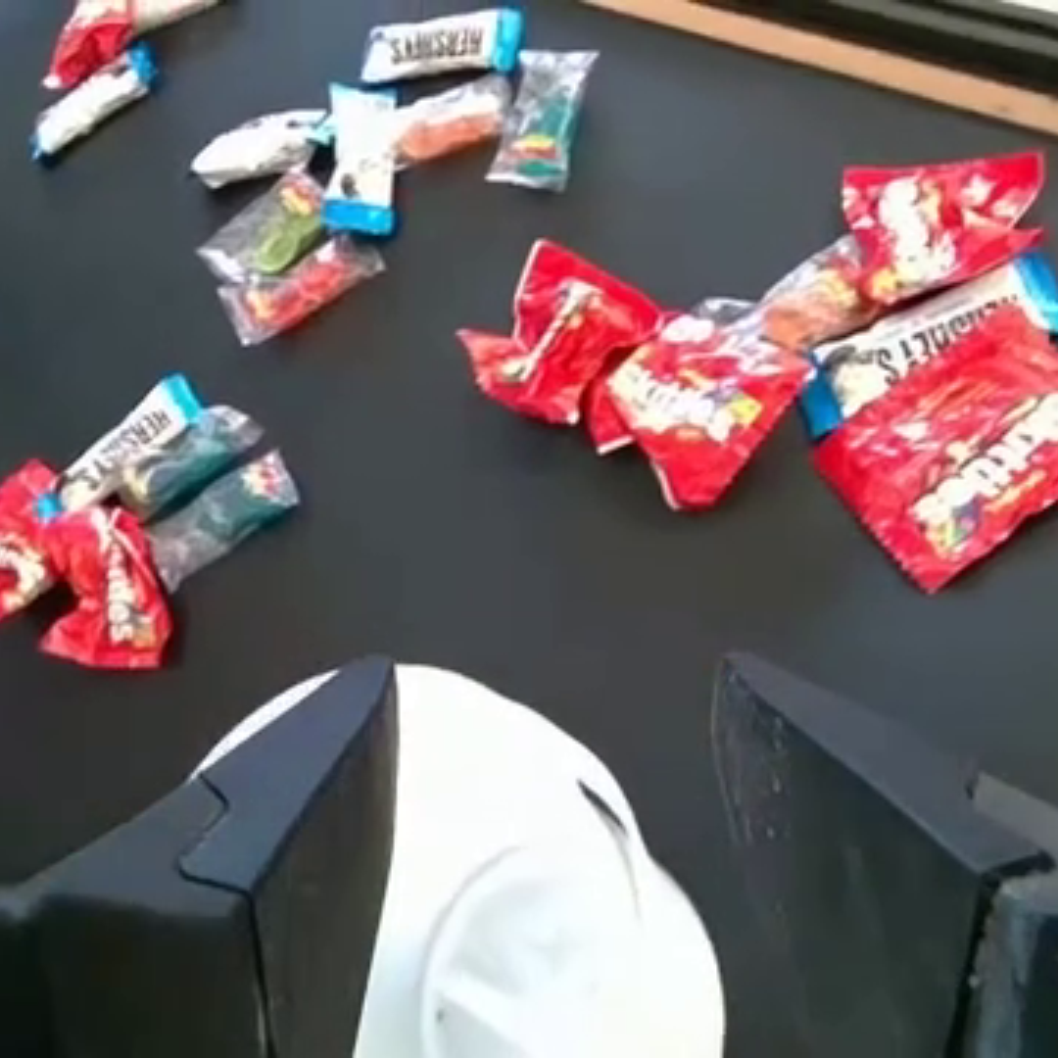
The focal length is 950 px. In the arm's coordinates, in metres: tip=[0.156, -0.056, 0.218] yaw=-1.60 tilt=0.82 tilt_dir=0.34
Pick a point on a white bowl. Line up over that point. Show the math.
White bowl: pixel (521, 886)
Where the gripper would land: (768, 834)
Offset right in the picture ≈ -0.083 m
Offset up in the picture ≈ -0.015 m
Picture right, in the arm's axes = (cos(yaw), sin(yaw)) = (cos(-1.60), sin(-1.60)) = (-0.029, -1.000)
Picture up, in the arm's axes = (-sin(yaw), cos(yaw)) = (1.000, -0.029)
Move = offset right × picture right + offset up × picture up = -0.083 × (-0.029, -1.000) + (-0.015) × (1.000, -0.029) = (-0.013, 0.083) m
New position = tip + move = (0.156, -0.056) + (-0.013, 0.083) = (0.143, 0.027) m
Length of the move = √((-0.013)² + 0.083²) = 0.084 m
Lined up to begin with (within 0.02 m)? 0.084 ≥ 0.02, so no
